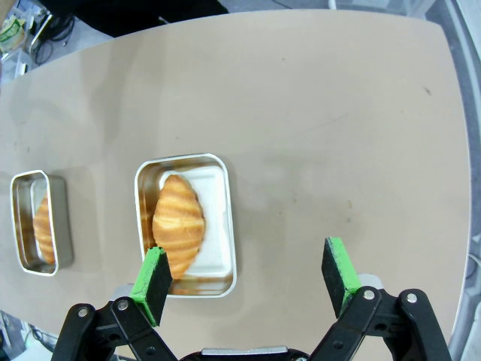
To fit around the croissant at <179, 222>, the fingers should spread 70 mm.
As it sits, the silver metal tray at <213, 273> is 45 mm tall.
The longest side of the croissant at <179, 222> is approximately 146 mm.
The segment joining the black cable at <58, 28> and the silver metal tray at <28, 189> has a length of 1609 mm.
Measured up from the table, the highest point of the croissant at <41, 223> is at 45 mm.
